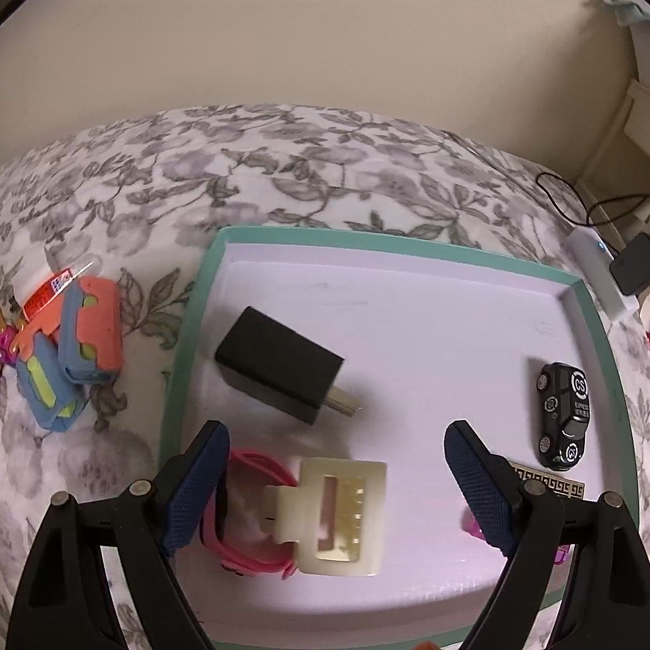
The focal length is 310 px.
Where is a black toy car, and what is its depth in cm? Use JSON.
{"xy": [563, 413], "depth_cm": 14.6}
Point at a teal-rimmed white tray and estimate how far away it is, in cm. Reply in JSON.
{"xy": [588, 316], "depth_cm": 19.2}
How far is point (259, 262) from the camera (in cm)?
19.6
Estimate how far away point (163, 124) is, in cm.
30.7
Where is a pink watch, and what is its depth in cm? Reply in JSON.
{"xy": [245, 543], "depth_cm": 12.0}
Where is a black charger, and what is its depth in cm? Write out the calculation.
Location: (280, 368)
Edges: (225, 337), (356, 410)
Apparent span = √((356 - 225)² + (410 - 337)²) = 150 px
Physical span ≈ 6.6 cm
Distance from the camera = focal length × physical span / apparent span = 310 × 6.6 / 150 = 13.6 cm
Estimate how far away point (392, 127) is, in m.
0.333
